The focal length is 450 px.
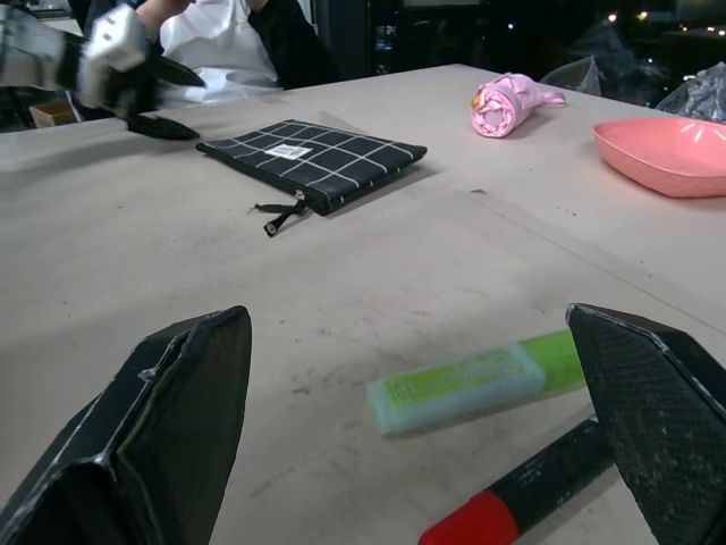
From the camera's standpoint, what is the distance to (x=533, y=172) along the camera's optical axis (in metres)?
0.417

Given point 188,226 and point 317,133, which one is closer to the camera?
point 188,226

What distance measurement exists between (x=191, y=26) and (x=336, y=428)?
92.4 centimetres

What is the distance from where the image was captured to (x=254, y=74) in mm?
976

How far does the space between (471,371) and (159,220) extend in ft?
0.910

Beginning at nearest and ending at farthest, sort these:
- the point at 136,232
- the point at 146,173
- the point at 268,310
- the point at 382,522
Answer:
the point at 382,522 → the point at 268,310 → the point at 136,232 → the point at 146,173

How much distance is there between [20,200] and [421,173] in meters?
0.364

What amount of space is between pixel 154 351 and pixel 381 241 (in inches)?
10.22

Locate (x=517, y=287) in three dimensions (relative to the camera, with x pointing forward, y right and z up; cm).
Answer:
(27.5, 9.8, -0.9)

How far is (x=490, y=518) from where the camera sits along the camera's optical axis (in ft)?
0.493

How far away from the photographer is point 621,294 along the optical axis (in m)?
0.265

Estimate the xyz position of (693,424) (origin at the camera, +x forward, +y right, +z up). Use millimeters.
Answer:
(63, 47, -21)

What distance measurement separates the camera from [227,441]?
8.2cm

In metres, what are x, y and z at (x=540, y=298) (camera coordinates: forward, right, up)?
(0.265, 0.108, -0.015)

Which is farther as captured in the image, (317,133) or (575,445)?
(317,133)

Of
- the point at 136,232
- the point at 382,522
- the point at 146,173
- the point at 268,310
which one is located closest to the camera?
the point at 382,522

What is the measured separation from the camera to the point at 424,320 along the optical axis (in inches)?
9.91

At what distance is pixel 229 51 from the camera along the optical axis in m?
0.915

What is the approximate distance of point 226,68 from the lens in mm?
930

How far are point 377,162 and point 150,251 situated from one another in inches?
7.72

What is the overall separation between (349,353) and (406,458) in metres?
0.064

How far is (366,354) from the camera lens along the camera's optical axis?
9.12 inches
